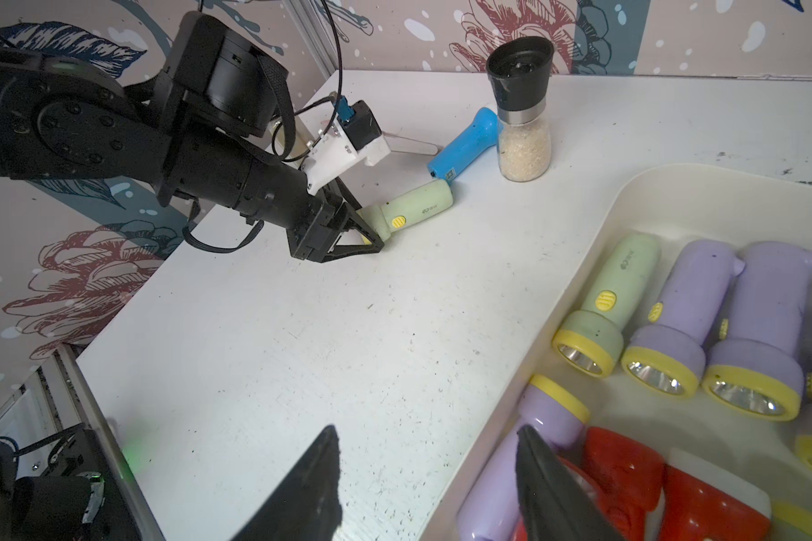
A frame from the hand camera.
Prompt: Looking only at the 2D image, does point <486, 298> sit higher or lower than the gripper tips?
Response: higher

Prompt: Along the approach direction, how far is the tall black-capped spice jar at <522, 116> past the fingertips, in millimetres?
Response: 283

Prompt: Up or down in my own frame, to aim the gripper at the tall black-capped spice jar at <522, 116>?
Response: up

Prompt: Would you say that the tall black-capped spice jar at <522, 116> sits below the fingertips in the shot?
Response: no

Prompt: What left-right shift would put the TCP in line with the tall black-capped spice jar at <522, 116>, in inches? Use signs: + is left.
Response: -3.7

